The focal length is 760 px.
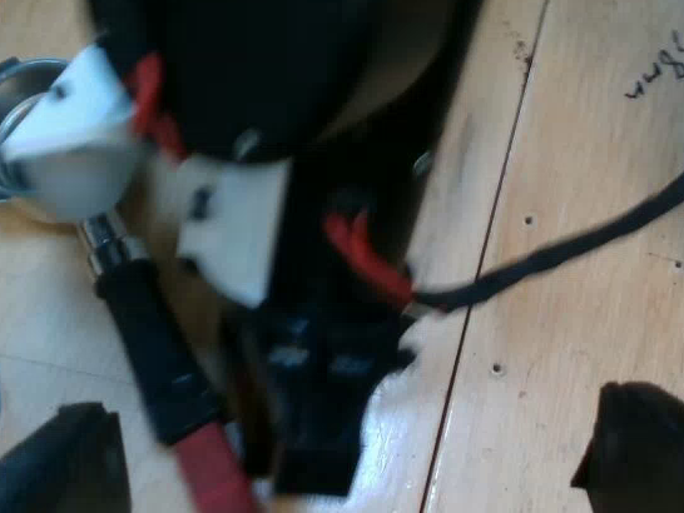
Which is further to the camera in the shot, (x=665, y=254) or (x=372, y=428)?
(x=665, y=254)

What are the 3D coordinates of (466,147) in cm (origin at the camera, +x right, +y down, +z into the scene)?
(5.7, -5.0, 34.9)

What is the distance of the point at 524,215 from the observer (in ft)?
1.114

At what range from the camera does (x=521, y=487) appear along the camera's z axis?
0.300 meters

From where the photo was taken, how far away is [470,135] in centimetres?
35.1

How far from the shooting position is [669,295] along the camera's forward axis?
0.333m

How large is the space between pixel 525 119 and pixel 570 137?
2.2cm

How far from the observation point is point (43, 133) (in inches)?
8.65

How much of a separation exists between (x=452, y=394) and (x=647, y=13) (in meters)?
0.217

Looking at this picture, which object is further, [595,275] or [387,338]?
[595,275]

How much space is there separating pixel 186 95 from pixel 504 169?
20.3 centimetres

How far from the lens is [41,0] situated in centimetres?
35.3

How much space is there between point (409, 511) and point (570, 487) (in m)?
0.066

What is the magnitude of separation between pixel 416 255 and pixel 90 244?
0.439ft

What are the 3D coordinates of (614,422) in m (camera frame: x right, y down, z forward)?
(0.039, 0.024, 0.108)

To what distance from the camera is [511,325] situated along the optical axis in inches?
12.68

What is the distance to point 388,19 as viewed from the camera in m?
0.144

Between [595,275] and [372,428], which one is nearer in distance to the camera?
[372,428]

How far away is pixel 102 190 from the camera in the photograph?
10.21 inches

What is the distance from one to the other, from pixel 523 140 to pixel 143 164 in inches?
6.72

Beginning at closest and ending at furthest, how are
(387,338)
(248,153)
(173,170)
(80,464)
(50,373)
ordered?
(80,464), (248,153), (387,338), (50,373), (173,170)

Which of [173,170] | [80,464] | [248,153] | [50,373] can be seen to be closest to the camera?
[80,464]

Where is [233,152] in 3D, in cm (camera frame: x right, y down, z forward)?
(-2.4, -2.4, 17.2)
